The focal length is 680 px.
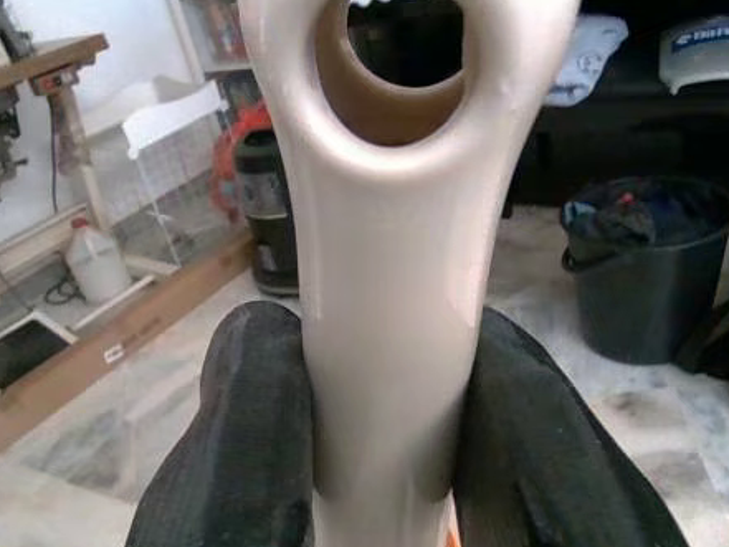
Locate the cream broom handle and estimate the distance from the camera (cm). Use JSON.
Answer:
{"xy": [390, 243], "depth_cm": 6.6}

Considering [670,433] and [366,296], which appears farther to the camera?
[670,433]

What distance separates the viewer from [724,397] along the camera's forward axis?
113.1cm

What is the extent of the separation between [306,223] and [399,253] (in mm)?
10

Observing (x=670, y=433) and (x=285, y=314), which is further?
(x=670, y=433)

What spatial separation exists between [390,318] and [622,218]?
1.182m

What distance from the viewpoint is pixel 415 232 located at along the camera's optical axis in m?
0.065

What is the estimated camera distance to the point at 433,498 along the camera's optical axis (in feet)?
0.290

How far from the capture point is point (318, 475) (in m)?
0.088

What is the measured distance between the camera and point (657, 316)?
1165 millimetres

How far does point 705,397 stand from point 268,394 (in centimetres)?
122.8

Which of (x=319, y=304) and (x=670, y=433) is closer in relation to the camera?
(x=319, y=304)

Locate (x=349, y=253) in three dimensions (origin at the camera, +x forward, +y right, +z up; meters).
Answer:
(0.068, -0.002, 0.002)

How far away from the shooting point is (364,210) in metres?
0.065

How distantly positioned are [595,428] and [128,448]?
1.378m

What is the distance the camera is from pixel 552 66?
6.3cm

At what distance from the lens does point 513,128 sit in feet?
0.208

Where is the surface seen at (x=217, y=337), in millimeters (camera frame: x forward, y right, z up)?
(86, -19, -8)
